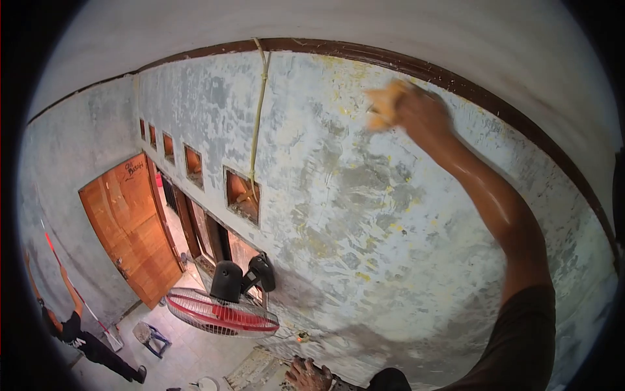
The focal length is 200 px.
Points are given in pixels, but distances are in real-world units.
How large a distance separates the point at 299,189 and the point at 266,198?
0.143 meters

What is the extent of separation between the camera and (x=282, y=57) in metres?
0.401

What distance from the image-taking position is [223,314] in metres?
0.546

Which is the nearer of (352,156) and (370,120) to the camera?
(370,120)

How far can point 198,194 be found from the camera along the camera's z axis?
89.8 cm

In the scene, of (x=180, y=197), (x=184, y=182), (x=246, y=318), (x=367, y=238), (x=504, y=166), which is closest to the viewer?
(x=504, y=166)

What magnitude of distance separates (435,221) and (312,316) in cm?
76.2

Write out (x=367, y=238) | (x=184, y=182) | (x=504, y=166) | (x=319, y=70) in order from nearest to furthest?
(x=504, y=166) < (x=319, y=70) < (x=367, y=238) < (x=184, y=182)

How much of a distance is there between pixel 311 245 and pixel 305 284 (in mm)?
229

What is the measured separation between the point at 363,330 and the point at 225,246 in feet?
3.142

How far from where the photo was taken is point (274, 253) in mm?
745

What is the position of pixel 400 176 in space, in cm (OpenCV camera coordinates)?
(16.3, -4.4, 40.4)

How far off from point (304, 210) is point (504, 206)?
0.490 meters

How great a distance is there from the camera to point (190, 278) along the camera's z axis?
2.425 meters

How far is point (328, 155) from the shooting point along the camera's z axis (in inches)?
18.30

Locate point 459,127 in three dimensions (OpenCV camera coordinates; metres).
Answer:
(0.260, -0.133, 0.303)

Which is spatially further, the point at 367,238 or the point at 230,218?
the point at 230,218

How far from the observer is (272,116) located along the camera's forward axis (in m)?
0.488

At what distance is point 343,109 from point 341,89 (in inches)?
1.81

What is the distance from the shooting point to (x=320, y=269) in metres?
0.657

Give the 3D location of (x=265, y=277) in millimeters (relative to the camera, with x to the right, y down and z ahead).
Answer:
(-255, 348, 797)

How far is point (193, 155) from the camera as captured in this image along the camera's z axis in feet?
2.966

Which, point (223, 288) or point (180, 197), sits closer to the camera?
point (223, 288)
